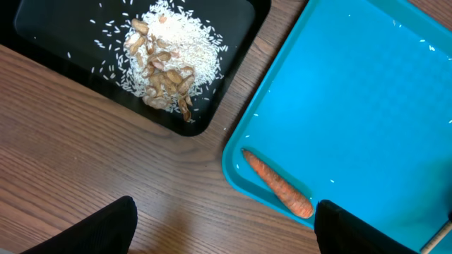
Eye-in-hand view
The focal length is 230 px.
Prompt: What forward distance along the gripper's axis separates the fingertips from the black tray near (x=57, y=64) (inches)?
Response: 8.2

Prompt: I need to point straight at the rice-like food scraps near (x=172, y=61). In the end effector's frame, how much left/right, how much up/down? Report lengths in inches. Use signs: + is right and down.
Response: -2.4, -1.0

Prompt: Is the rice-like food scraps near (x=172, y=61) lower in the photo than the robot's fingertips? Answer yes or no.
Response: no

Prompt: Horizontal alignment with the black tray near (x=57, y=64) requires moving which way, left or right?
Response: left

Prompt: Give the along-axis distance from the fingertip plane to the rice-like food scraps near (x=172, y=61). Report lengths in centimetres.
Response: 19.8

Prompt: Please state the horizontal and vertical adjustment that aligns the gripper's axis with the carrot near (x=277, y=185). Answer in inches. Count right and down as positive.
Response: 2.6, 4.9

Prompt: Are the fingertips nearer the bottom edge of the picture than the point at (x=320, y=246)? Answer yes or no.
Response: no

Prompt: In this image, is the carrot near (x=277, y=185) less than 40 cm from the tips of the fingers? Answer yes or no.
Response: yes

